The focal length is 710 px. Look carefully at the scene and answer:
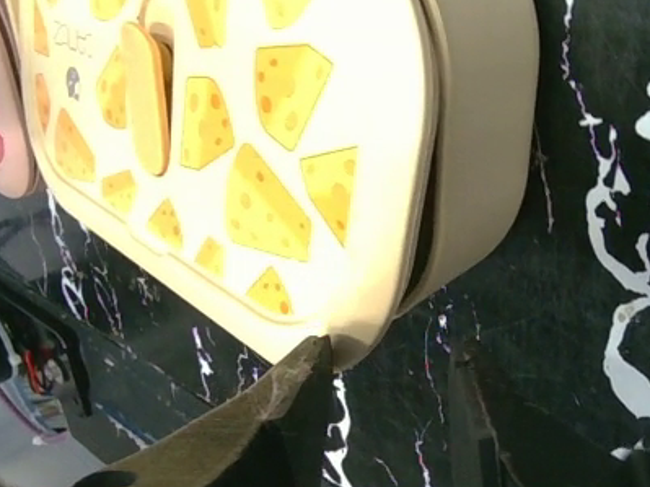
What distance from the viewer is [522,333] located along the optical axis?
0.197m

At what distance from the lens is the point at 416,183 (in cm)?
13.2

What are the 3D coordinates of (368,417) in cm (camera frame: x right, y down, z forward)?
(1.7, 6.6, 26.7)

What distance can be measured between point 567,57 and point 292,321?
8.8cm

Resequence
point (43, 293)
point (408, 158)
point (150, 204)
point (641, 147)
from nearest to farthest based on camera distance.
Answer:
point (408, 158) < point (641, 147) < point (150, 204) < point (43, 293)

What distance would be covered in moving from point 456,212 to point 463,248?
0.045 ft

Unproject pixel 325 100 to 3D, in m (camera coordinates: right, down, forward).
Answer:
(0.001, -0.029, 0.144)

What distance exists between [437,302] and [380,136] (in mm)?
95

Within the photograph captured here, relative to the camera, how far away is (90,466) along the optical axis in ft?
1.832

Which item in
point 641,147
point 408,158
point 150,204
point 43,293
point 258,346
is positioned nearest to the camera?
point 408,158

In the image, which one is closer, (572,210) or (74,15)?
(572,210)

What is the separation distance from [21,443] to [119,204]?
555 mm

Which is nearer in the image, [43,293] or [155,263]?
[155,263]

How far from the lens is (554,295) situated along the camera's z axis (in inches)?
7.24

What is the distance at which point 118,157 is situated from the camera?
8.51 inches

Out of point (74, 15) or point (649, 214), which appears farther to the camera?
point (74, 15)

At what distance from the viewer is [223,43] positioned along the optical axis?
0.166 metres

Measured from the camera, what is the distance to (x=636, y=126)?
0.496 feet

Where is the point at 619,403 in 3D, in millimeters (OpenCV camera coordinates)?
(79, 43, 180)

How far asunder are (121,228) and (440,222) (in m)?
0.117

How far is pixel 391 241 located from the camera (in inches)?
5.42

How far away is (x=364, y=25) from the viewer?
13.2 centimetres

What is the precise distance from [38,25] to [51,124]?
0.103 feet
